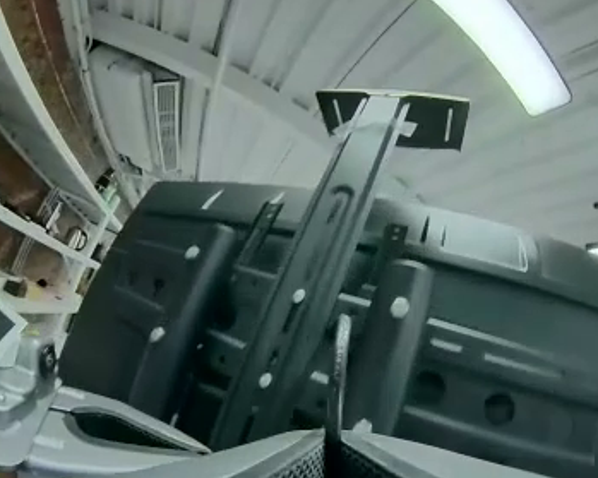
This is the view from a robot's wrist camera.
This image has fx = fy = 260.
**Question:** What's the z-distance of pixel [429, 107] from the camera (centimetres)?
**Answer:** Roughly 38.1 cm.

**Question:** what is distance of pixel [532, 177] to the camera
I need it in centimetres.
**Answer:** Roughly 134.0 cm.

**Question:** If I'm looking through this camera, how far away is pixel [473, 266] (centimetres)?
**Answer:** Roughly 30.9 cm.

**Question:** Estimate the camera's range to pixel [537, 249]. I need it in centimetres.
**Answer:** Roughly 30.2 cm.

